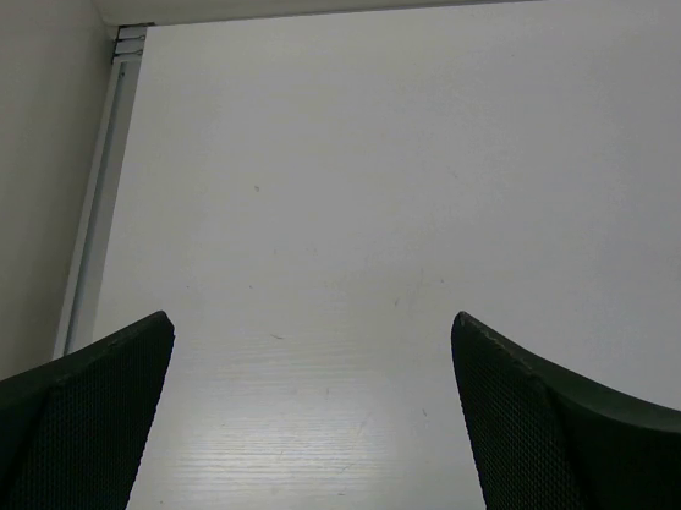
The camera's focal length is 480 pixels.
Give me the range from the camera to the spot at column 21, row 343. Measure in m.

0.438 meters

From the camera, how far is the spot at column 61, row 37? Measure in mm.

542 millimeters

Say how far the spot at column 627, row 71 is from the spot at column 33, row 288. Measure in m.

0.707 meters

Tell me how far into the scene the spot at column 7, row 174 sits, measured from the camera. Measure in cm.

43.7 centimeters

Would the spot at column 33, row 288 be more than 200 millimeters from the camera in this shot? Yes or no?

yes

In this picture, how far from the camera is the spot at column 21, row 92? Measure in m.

0.463 meters

